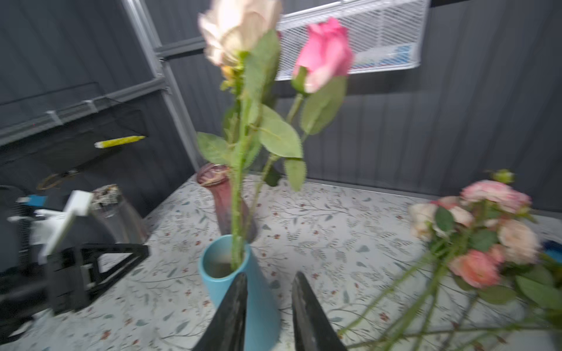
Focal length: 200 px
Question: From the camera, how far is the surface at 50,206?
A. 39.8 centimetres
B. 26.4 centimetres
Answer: B

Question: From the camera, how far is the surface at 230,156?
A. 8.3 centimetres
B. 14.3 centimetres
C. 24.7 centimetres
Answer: C

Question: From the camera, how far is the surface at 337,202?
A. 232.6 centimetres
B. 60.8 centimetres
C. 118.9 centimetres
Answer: B

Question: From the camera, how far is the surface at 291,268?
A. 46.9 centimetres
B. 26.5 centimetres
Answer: A

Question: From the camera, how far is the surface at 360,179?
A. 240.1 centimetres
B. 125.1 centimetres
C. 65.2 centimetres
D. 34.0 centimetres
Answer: C

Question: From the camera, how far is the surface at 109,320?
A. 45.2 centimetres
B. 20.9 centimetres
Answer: A

